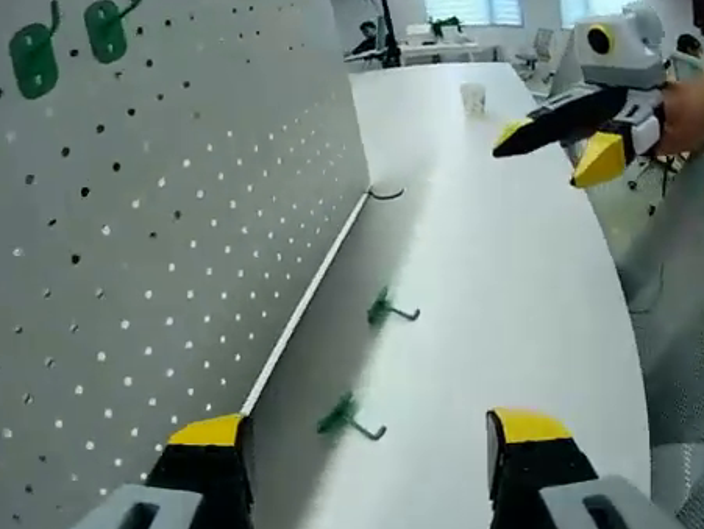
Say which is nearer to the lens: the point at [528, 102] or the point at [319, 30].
the point at [319, 30]
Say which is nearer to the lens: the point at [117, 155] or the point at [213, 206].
the point at [117, 155]
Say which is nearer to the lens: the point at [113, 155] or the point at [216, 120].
the point at [113, 155]
